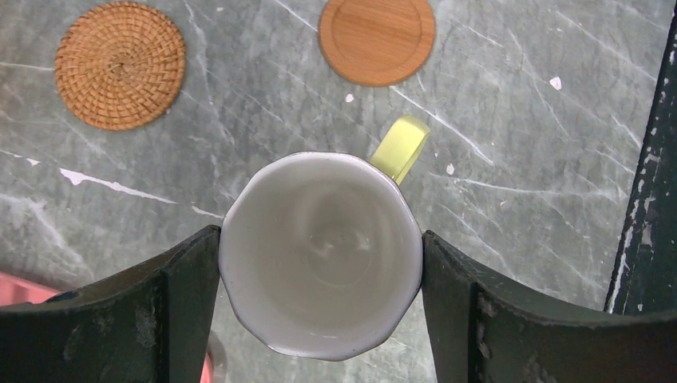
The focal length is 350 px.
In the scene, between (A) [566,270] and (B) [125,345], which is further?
(A) [566,270]

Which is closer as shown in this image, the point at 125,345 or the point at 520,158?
the point at 125,345

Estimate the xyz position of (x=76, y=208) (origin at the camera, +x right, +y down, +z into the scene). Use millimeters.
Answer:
(-207, 12, 270)

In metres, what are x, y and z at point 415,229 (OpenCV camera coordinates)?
(0.030, 0.014, 0.134)

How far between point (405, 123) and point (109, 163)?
242 millimetres

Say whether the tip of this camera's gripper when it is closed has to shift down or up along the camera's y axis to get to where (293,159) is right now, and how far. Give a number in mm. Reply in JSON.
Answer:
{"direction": "up", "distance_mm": 31}

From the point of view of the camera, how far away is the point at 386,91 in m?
0.268

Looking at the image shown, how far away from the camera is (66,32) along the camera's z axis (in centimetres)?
27.7

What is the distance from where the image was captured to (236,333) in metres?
0.257

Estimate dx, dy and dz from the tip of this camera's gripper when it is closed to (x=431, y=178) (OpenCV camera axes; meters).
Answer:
(0.077, -0.029, 0.112)

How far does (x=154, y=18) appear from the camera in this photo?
276mm

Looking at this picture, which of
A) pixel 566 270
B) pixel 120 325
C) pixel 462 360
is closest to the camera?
pixel 120 325

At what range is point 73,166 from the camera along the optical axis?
273 mm

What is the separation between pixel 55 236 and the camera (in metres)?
0.269

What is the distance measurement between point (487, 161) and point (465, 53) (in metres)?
0.086

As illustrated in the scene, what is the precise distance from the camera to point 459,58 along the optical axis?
0.880 feet

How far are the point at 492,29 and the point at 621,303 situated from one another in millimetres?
227

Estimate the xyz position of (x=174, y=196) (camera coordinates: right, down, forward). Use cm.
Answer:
(-12.7, 0.2, 26.8)

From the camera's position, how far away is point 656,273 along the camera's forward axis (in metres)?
0.249

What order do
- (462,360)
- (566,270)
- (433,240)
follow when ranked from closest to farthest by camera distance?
(462,360)
(433,240)
(566,270)

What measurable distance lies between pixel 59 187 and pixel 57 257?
55 millimetres

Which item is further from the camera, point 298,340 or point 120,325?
point 298,340

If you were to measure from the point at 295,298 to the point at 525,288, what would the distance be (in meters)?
0.092

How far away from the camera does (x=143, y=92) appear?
0.885 feet

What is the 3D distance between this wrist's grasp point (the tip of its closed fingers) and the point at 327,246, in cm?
1.7

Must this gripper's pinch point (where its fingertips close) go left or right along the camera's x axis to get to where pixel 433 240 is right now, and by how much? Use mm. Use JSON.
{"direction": "right", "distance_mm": 41}
